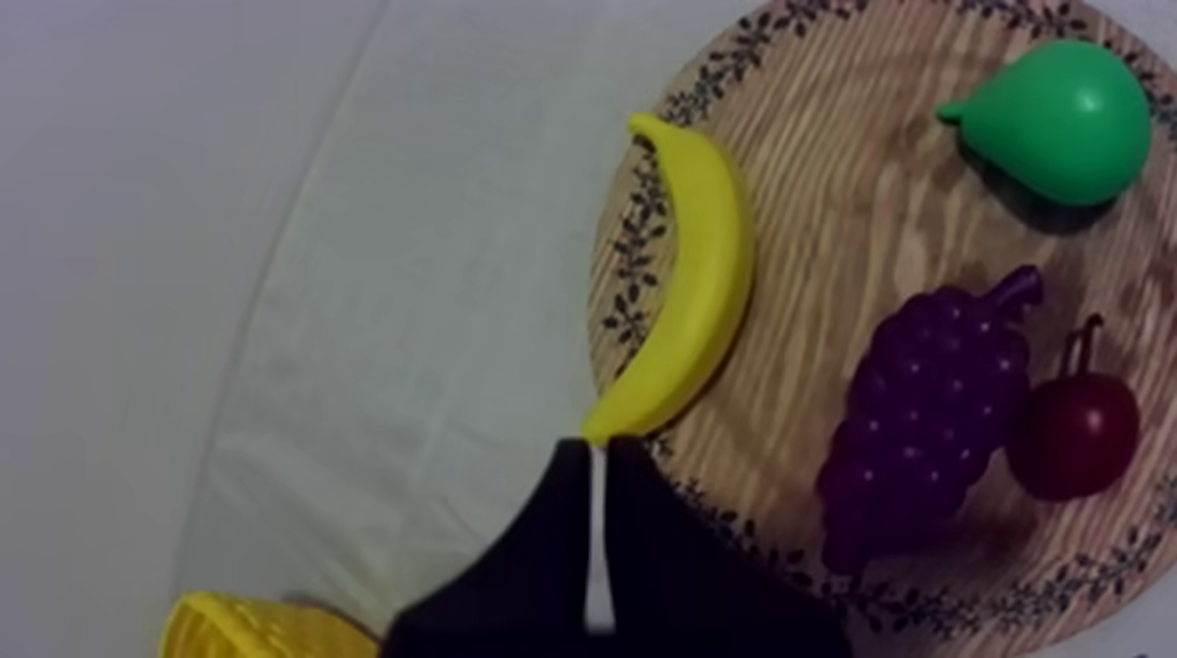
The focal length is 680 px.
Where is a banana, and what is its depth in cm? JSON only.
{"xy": [664, 378], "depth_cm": 29.2}
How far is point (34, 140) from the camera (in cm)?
32.7
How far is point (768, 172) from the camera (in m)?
0.323
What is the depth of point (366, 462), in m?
0.420
